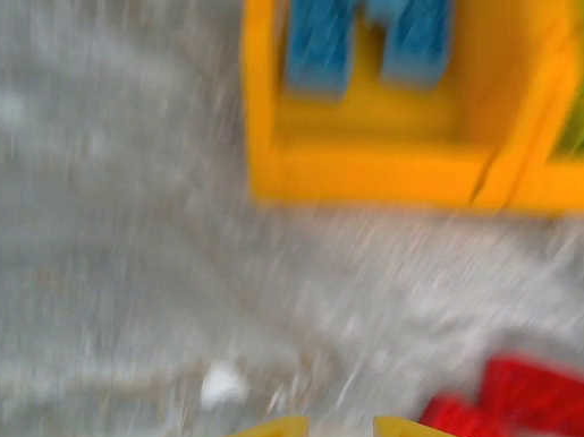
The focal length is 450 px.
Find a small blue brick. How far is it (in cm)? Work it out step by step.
Location: (417, 45)
Edges: (387, 36), (450, 44)
Size in pixels = √((450 - 387)² + (44 - 36)²) = 64 px
Real size ≈ 3.3 cm
Distance = focal length × real size / size in pixels = 450 × 3.3 / 64 = 23.2 cm
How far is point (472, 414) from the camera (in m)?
0.202
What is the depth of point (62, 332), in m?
0.203
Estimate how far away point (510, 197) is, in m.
0.208
